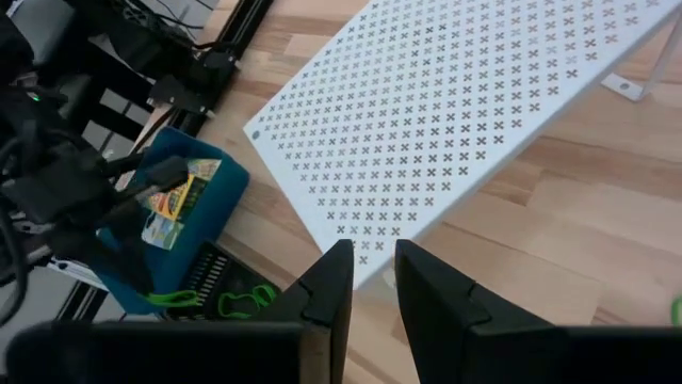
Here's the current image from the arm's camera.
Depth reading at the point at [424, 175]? roughly 251 mm
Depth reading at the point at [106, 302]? roughly 594 mm
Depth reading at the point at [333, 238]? roughly 267 mm
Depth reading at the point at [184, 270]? roughly 461 mm
